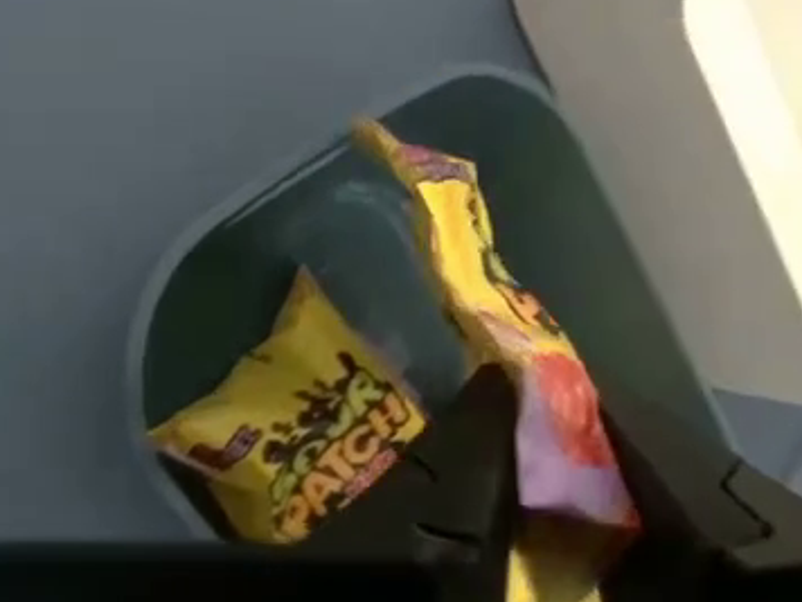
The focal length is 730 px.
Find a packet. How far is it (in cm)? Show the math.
Pixel: (300, 431)
Edge pixels: (213, 492), (367, 347)
Span in the image = sqrt((367 - 213)**2 + (492 - 347)**2) = 212 px
Actual span ~ 3.8 cm
Distance from the camera = focal length * actual span / span in the image = 730 * 3.8 / 212 = 13.1 cm
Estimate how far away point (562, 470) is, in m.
0.080
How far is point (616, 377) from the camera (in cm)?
18.6
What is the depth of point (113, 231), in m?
0.152
